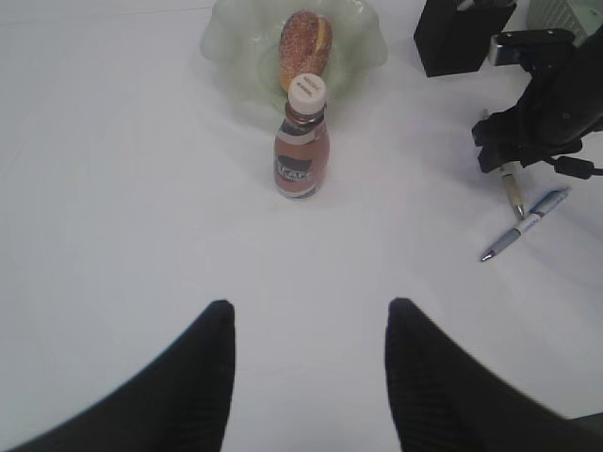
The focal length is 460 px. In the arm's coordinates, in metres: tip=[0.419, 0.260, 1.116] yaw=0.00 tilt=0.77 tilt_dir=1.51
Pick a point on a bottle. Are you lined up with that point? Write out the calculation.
Bottle: pixel (302, 137)
Going straight down, the gripper lands at: (281, 388)
Error right in the image ≈ 0.012 m
Error up in the image ≈ 0.211 m
Image right, in the arm's axes = (cos(yaw), sin(yaw)) = (cos(0.00), sin(0.00)) = (1.000, 0.000)
Image up, in the arm's axes = (-sin(yaw), cos(yaw)) = (0.000, 1.000)
Move = error right × image right + error up × image up = 0.012 × (1.000, 0.000) + 0.211 × (0.000, 1.000) = (0.012, 0.211) m
Goal = tip + move = (0.419, 0.260) + (0.012, 0.211) = (0.431, 0.471) m
Distance to move = √(0.012² + 0.211²) = 0.211 m
Lined up (within 0.02 m)? 0.211 ≥ 0.02, so no
